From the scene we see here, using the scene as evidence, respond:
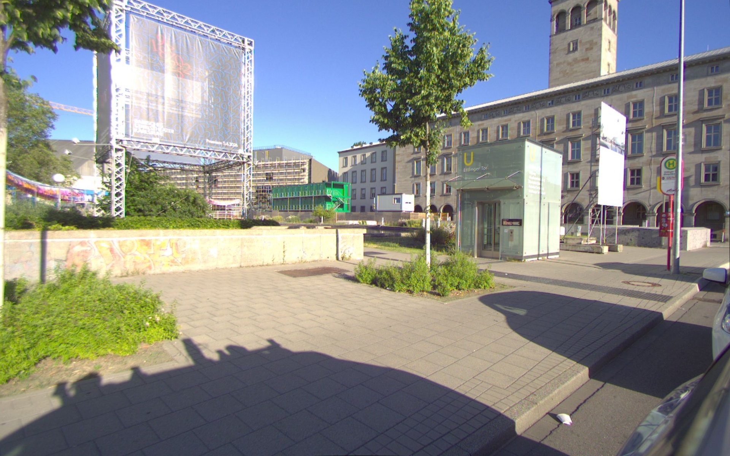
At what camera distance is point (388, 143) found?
28.2 ft

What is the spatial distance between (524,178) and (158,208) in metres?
13.6

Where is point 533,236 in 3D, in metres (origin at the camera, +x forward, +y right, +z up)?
(13.62, 6.26, -0.45)

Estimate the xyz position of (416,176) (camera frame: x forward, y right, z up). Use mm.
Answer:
(74528, 11112, 9043)

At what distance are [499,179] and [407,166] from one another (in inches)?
2515

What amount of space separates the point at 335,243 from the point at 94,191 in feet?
40.8

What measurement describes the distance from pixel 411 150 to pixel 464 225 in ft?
204

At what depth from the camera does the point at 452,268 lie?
784 cm

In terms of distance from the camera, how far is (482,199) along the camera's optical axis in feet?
48.7

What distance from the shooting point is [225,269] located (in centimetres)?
880

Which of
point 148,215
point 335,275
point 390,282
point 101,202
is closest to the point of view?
point 390,282

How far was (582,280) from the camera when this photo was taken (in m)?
8.88

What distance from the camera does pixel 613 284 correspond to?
27.5 feet

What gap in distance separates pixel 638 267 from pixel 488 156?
5958 mm

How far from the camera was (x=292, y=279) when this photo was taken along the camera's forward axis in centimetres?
783

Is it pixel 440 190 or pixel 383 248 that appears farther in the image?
pixel 440 190

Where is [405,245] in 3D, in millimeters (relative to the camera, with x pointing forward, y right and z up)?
(17963, 2184, -990)

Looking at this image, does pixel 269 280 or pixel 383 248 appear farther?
pixel 383 248

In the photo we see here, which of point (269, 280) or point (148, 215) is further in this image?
point (148, 215)

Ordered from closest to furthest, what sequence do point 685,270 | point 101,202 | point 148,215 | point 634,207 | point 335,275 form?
point 335,275
point 685,270
point 148,215
point 101,202
point 634,207

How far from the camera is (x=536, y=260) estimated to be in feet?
43.3

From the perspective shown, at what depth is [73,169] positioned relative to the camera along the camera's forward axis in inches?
2499

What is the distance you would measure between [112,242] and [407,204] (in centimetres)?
5716
